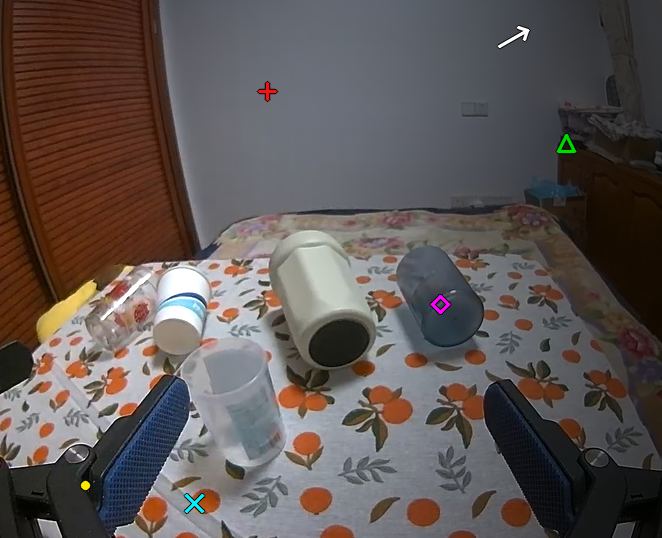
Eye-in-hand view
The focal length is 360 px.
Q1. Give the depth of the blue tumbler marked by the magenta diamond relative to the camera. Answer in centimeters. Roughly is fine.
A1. 30 cm

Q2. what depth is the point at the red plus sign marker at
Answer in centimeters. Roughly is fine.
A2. 205 cm

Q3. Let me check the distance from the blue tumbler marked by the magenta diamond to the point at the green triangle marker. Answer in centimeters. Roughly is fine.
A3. 222 cm

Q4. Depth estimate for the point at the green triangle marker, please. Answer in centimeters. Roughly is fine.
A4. 182 cm

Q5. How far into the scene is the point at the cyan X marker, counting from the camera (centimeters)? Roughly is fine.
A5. 20 cm

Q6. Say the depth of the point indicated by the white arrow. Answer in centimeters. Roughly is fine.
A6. 163 cm

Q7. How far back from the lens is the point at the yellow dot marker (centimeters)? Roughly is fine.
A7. 5 cm

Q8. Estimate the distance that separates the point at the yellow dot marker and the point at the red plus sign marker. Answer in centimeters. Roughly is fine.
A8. 235 cm

